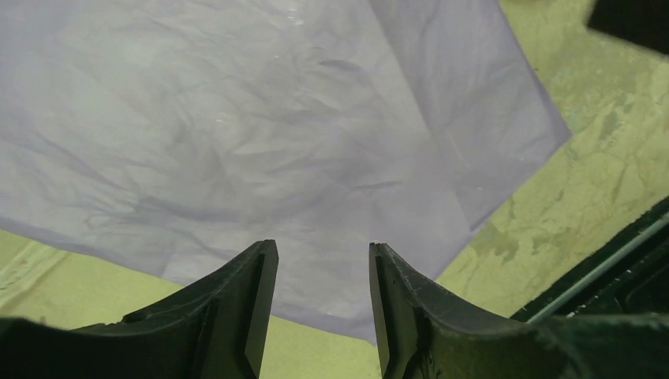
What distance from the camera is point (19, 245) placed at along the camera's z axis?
0.199 metres

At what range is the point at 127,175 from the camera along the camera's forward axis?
179mm

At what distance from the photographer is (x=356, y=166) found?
0.203 meters

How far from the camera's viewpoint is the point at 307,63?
0.177 metres

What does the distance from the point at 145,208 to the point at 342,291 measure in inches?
5.03

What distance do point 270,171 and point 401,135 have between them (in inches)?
3.16

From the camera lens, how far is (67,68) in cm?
15.8

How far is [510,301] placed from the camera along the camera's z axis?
0.948ft

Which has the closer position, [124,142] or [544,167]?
[124,142]

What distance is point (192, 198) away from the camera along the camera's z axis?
18.9 centimetres

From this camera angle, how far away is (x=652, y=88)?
0.835 feet

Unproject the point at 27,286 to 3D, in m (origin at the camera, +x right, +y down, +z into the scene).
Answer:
(-0.192, 0.057, 0.206)

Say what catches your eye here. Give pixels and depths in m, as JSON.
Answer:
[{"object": "paper", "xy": [260, 142], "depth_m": 0.183}]

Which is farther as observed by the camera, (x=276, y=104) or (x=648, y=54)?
(x=648, y=54)

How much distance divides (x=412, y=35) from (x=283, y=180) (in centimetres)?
11.1

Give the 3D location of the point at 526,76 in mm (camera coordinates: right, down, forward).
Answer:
(120, -75, 215)

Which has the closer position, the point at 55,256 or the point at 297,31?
the point at 297,31

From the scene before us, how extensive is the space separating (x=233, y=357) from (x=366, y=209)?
13.8 cm
